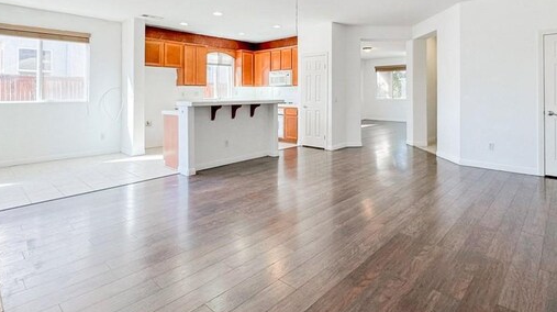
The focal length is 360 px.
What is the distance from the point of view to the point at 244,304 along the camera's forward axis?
1.88 metres

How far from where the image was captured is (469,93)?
5.27m

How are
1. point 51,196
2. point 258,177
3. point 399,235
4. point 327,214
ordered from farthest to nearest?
point 258,177 > point 51,196 > point 327,214 > point 399,235

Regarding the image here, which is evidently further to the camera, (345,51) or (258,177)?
(345,51)

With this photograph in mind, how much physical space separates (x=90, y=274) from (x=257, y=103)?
4.05 meters

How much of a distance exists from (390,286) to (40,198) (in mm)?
3811

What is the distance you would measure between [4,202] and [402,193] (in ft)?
13.8

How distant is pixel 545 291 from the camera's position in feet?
6.17

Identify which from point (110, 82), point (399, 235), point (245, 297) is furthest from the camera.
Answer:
point (110, 82)

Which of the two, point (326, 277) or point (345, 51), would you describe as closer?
point (326, 277)

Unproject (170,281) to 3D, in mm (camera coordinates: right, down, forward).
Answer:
(-626, 738, 2152)

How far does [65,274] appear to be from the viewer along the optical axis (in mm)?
2302

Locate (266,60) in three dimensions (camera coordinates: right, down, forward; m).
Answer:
(-0.29, -2.45, 9.16)

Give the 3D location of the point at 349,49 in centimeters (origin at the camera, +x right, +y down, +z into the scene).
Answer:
(150, -221, 726)

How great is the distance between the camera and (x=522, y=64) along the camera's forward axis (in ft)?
15.3

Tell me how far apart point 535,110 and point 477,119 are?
2.56ft

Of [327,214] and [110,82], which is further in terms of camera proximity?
[110,82]

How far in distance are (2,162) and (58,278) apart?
490 cm

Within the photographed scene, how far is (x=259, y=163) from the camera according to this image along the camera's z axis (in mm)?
5975

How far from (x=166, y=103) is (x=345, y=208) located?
5.83 m

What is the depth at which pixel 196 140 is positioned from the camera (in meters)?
5.39

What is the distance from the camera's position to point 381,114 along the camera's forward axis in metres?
14.3

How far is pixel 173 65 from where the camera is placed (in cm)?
798
